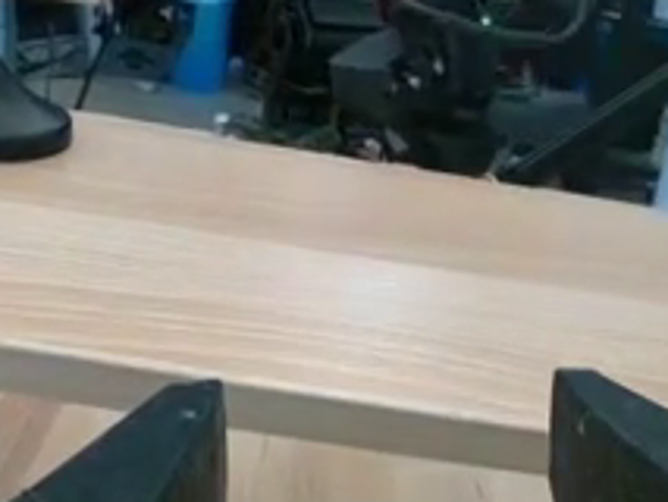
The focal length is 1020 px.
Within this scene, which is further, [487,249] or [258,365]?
[487,249]

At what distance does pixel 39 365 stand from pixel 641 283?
206 mm

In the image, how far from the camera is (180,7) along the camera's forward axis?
3708 millimetres

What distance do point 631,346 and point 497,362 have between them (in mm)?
49

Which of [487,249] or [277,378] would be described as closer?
[277,378]

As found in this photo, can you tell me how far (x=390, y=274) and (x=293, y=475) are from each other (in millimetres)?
181

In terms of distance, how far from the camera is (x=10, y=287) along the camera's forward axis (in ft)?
0.84

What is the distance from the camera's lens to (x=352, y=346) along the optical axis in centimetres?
26.2

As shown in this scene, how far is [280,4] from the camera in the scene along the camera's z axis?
72.8cm

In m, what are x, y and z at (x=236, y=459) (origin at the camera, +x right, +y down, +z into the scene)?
(-0.045, 0.096, 0.467)

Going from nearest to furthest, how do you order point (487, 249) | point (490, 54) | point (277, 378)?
point (277, 378)
point (487, 249)
point (490, 54)

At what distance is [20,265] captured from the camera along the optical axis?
27.0 centimetres

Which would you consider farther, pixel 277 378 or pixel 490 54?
pixel 490 54

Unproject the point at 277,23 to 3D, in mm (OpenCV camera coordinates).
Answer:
(-41, -165, 732)

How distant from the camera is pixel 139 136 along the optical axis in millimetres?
393

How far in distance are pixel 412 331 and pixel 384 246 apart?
0.06 meters

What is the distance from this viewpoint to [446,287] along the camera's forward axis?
0.31m

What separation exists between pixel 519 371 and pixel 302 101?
50.1 cm

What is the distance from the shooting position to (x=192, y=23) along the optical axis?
12.233 feet

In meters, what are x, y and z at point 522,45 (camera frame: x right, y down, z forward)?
(0.107, -0.117, 0.581)

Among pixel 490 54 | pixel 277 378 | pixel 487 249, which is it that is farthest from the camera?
pixel 490 54

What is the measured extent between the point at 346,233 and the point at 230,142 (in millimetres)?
93

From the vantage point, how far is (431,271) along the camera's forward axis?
320 millimetres
